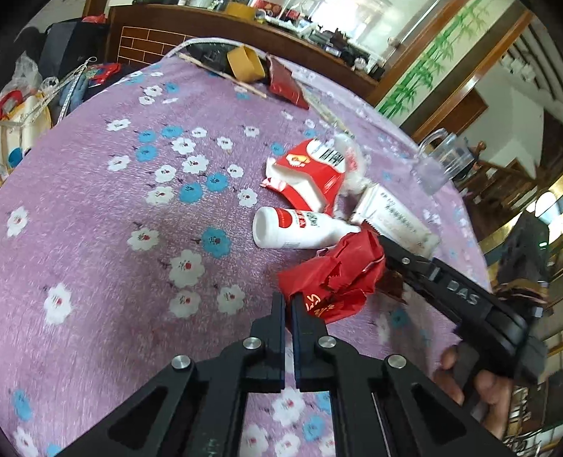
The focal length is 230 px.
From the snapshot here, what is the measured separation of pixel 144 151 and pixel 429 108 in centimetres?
102.0

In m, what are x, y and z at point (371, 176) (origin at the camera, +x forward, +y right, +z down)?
(0.326, 0.139, -0.082)

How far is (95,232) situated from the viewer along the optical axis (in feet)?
0.372

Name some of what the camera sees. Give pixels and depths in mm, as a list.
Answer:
- crumpled red wrapper [336, 279]: 131 mm
- white bottle [299, 229]: 161 mm

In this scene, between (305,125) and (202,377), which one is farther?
(305,125)

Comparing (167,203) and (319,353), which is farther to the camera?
(167,203)

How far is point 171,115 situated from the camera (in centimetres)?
20.5

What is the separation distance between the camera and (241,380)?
58mm

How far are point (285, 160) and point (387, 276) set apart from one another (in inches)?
5.58

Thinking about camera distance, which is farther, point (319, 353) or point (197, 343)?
point (197, 343)

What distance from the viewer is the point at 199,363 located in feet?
0.221

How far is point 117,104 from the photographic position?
0.178 metres

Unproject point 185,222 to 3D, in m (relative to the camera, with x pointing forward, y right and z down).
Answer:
(0.151, -0.069, -0.005)

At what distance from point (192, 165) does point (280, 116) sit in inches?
7.02

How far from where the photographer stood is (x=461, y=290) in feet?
0.311

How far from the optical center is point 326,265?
13.0 centimetres

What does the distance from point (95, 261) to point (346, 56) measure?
812mm

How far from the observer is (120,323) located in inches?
3.80
